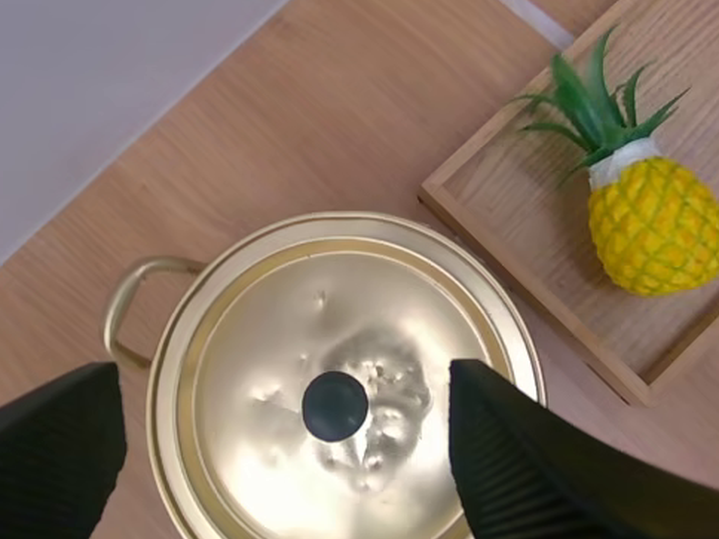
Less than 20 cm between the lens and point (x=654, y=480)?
yes

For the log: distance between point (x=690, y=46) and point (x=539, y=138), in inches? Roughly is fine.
Approximately 4 in.

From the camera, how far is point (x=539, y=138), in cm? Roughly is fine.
I'd say 33 cm.

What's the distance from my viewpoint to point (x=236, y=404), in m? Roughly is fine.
Point (x=236, y=404) sits about 0.25 m away.

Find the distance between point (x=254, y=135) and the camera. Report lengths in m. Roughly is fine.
It's 0.35 m away.

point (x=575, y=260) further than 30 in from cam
no

